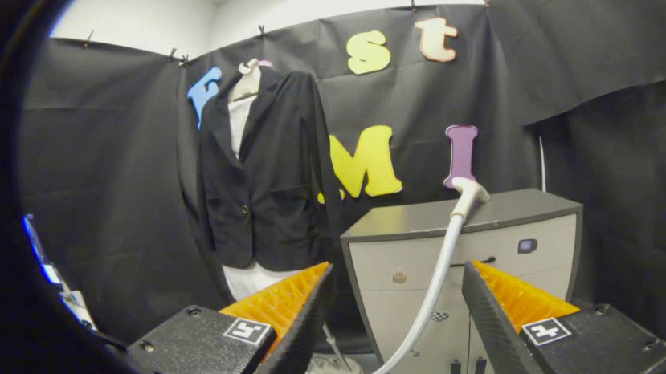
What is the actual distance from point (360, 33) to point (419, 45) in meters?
0.288

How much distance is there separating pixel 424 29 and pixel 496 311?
1.245 m

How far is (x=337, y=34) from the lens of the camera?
102.9 cm

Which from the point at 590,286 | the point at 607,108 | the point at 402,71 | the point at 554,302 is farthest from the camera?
the point at 402,71

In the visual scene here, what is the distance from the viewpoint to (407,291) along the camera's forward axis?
1.716 ft

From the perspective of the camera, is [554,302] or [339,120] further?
[339,120]

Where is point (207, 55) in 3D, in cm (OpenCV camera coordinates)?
(-85.9, -86.6, 126.5)

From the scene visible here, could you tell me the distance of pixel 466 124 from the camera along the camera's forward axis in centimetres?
93.5

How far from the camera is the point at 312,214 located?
26.37 inches

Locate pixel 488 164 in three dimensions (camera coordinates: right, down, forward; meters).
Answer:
(0.634, -0.101, 0.922)

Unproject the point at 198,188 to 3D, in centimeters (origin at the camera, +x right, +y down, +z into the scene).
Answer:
(-46.4, 1.6, 78.6)

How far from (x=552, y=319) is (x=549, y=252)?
0.500 meters

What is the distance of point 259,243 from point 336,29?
3.615 ft

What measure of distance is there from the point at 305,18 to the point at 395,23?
1.906 ft

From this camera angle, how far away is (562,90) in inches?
18.96

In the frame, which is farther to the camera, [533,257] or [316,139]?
[316,139]

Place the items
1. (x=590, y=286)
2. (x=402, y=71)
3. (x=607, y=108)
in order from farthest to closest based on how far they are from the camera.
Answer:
(x=402, y=71) > (x=590, y=286) > (x=607, y=108)

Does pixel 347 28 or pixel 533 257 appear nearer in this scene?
pixel 533 257

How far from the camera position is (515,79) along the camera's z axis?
74.4cm

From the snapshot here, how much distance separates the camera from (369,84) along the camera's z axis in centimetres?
100.3

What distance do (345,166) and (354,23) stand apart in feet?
2.586

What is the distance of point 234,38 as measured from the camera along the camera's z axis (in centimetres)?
159.8

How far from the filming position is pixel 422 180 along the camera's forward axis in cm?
102.0
